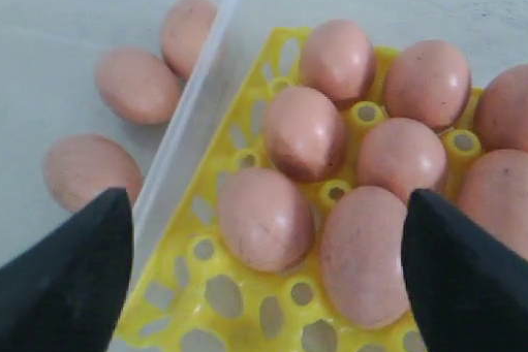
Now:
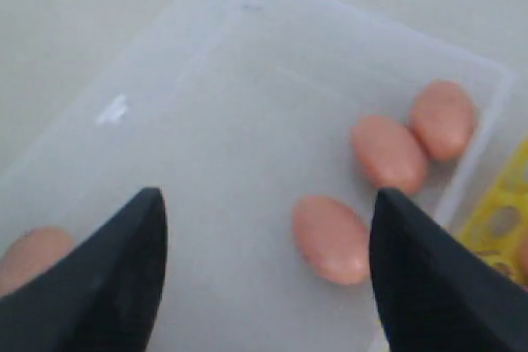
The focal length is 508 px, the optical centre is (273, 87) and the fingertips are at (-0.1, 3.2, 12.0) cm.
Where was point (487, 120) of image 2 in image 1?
[219, 22]
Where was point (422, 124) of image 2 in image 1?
[166, 46]
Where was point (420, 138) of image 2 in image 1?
[167, 61]
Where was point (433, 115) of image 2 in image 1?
[173, 33]
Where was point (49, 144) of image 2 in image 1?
out of view
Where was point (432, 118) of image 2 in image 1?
[172, 36]
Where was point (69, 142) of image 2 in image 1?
out of view
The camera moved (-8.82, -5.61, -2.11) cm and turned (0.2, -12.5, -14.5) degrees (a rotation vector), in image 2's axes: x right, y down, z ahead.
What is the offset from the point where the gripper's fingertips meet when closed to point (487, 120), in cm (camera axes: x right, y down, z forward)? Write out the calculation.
In image 1: (219, 22)
Lens distortion: small
Without the rotation = (219, 22) rotated by (-0.2, 12.5, 14.5) degrees = (347, 26)
Disparity in x = 347 - 487 = -140 px
Pixels from centre = 347 - 273 = 74 px
Depth = (focal length * move right - pixels from centre * move ahead) / disparity = (508 * (-8.82) - 74 * (-2.11)) / (-140) = (-4480.56 - (-156.14)) / (-140) = -4324.42 / (-140) = 30.9 cm
Right of the camera = (x - centre x) * depth / focal length = (487 - 273) * 30.9 / 508 = 13.0 cm
Down from the camera = (y - centre y) * depth / focal length = (120 - 87) * 30.9 / 508 = 2.0 cm
Offset = (right, down, depth) - fingertips = (13.0, 2.0, 30.9) - (-0.1, 3.2, 12.0) = (13.1, -1.2, 18.9) cm
Would the fingertips close on that exact spot? no
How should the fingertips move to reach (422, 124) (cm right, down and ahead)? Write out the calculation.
In image 1: (166, 46)
Lens distortion: small
Without the rotation = (166, 46) rotated by (-0.2, 12.5, 14.5) degrees = (290, 37)
Disparity in x = 290 - 422 = -132 px
Pixels from centre = 290 - 273 = 17 px
Depth = (focal length * move right - pixels from centre * move ahead) / disparity = (508 * (-8.82) - 17 * (-2.11)) / (-132) = (-4480.56 - (-35.87)) / (-132) = -4444.69 / (-132) = 33.7 cm
Right of the camera = (x - centre x) * depth / focal length = (422 - 273) * 33.7 / 508 = 9.9 cm
Down from the camera = (y - centre y) * depth / focal length = (124 - 87) * 33.7 / 508 = 2.5 cm
Offset = (right, down, depth) - fingertips = (9.9, 2.5, 33.7) - (-0.1, 3.2, 12.0) = (10.0, -0.7, 21.7) cm
Would the fingertips close on that exact spot? no
